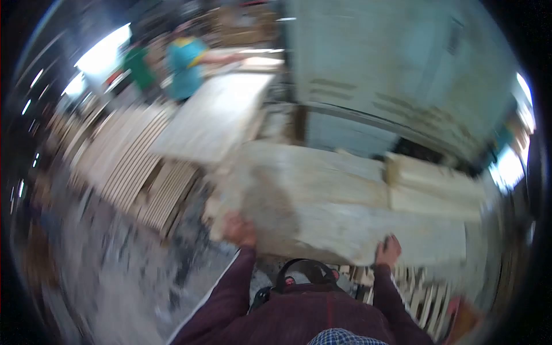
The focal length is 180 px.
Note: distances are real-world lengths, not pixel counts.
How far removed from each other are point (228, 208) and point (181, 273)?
1205 millimetres

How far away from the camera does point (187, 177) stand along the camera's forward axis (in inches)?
56.49

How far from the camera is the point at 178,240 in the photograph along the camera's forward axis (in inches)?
56.41

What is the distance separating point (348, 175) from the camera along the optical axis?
0.702 m

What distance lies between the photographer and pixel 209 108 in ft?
3.299

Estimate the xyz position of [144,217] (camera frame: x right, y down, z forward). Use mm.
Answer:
(-1045, 358, 1172)

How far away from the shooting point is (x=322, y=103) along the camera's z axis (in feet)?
2.363

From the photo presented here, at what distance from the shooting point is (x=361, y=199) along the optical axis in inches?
25.00

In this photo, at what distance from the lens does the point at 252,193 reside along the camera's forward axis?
70.0 centimetres

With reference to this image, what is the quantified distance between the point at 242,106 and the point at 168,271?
158.1 cm

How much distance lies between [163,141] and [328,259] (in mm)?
1194

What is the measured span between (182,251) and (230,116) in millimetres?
1289

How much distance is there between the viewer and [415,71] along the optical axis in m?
0.383

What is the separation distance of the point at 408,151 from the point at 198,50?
5.813 ft

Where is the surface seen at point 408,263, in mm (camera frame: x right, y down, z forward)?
(523, 336, 452)

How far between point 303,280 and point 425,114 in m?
1.295

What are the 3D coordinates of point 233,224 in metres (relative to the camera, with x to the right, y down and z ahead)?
(-0.133, 0.181, 0.615)

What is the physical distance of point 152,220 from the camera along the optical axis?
49.84 inches
